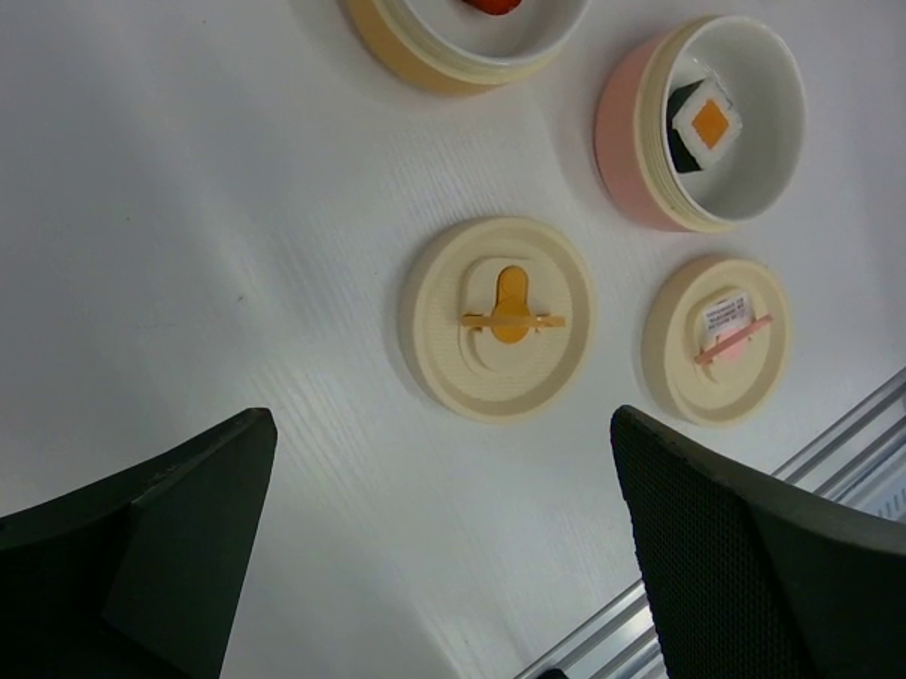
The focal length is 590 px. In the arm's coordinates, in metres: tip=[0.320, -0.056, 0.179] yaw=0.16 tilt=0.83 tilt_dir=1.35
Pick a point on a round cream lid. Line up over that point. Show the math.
Round cream lid: at (497, 315)
Spot straight below the gripper: (323, 350)
Offset right in the picture ≈ 0.084 m
Offset up in the picture ≈ 0.018 m
Picture right, in the arm's axes = (cos(yaw), sin(yaw)) = (cos(0.16), sin(0.16)) = (0.987, 0.159)
Picture up, in the arm's axes = (-sin(yaw), cos(yaw)) = (-0.159, 0.987)
Move = offset right * picture right + offset up * picture up = 0.084 * (0.987, 0.159) + 0.018 * (-0.159, 0.987) = (0.080, 0.031) m
Target = tip + move = (0.320, -0.056) + (0.080, 0.031) = (0.400, -0.025) m
Length of the move = sqrt(0.080^2 + 0.031^2) = 0.086 m
Lined up to begin with (within 0.02 m)? 0.086 >= 0.02, so no
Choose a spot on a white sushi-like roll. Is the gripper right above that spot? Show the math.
White sushi-like roll: at (704, 120)
Spot straight below the gripper: (323, 350)
Offset right in the picture ≈ 0.211 m
Offset up in the picture ≈ 0.124 m
Picture right, in the arm's axes = (cos(yaw), sin(yaw)) = (cos(0.16), sin(0.16)) = (0.987, 0.159)
Picture up, in the arm's axes = (-sin(yaw), cos(yaw)) = (-0.159, 0.987)
Move = offset right * picture right + offset up * picture up = 0.211 * (0.987, 0.159) + 0.124 * (-0.159, 0.987) = (0.189, 0.156) m
Target = tip + move = (0.320, -0.056) + (0.189, 0.156) = (0.509, 0.100) m
Length of the move = sqrt(0.189^2 + 0.156^2) = 0.245 m
Lined up (within 0.02 m)? 0.245 >= 0.02, so no
